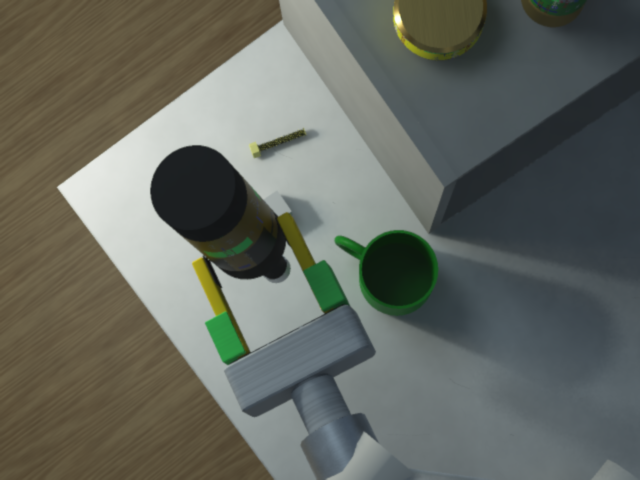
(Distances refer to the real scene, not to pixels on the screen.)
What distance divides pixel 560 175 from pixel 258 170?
1.128 ft

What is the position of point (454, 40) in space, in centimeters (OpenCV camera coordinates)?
(12.2, -18.1, 139.8)

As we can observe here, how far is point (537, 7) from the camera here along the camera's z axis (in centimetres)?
139.2

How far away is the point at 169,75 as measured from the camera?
98.47 inches

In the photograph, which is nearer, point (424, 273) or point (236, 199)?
point (236, 199)

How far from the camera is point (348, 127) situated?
5.786 ft

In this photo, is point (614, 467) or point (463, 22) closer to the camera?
point (614, 467)

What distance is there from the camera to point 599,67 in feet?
4.681

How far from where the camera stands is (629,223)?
1.741m

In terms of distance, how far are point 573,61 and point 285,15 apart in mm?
403

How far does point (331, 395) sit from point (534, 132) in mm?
500

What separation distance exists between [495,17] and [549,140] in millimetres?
334

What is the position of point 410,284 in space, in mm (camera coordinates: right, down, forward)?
(102, 50, 1735)

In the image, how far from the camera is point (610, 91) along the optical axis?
1.746 meters

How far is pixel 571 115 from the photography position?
174.3 centimetres

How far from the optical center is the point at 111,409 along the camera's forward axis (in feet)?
7.991

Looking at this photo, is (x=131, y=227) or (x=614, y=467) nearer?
(x=614, y=467)
